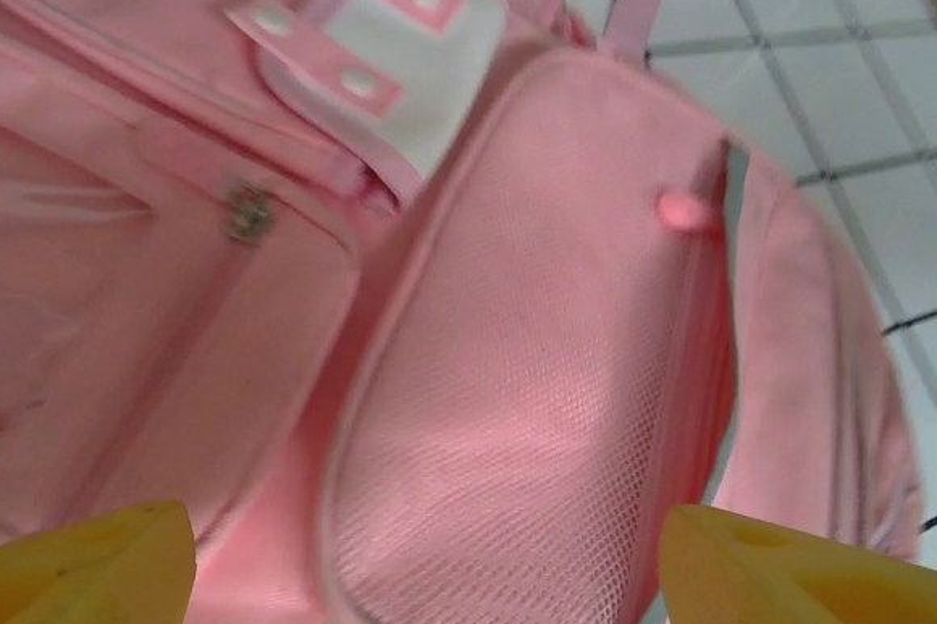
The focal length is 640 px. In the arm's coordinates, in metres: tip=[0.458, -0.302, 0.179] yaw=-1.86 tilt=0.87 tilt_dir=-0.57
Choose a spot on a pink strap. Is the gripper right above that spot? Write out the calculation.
Pink strap: pixel (637, 4)
Where the gripper would land: (345, 539)
Gap right in the picture: about 0.189 m
Gap up in the picture: about 0.314 m
Picture right, in the arm's axes = (cos(yaw), sin(yaw)) = (cos(-1.86), sin(-1.86)) = (-0.285, -0.958)
Picture up, in the arm's axes = (-sin(yaw), cos(yaw)) = (0.958, -0.285)
Move = gap right * picture right + gap up * picture up = 0.189 * (-0.285, -0.958) + 0.314 * (0.958, -0.285) = (0.247, -0.271) m
New position = tip + move = (0.458, -0.302) + (0.247, -0.271) = (0.705, -0.573) m
Length of the move = sqrt(0.247^2 + (-0.271)^2) = 0.367 m
Lined up (within 0.02 m)? 0.367 >= 0.02, so no
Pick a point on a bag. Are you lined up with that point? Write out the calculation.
Bag: pixel (328, 249)
Where the gripper would land: (345, 539)
Gap right in the picture: about -0.007 m
Gap up in the picture: about 0.073 m
Picture right, in the arm's axes = (cos(yaw), sin(yaw)) = (cos(-1.86), sin(-1.86)) = (-0.285, -0.958)
Picture up, in the arm's axes = (-sin(yaw), cos(yaw)) = (0.958, -0.285)
Move = gap right * picture right + gap up * picture up = -0.007 * (-0.285, -0.958) + 0.073 * (0.958, -0.285) = (0.072, -0.014) m
New position = tip + move = (0.458, -0.302) + (0.072, -0.014) = (0.530, -0.316) m
Length of the move = sqrt(0.072^2 + (-0.014)^2) = 0.073 m
Lined up (within 0.02 m)? 0.073 >= 0.02, so no
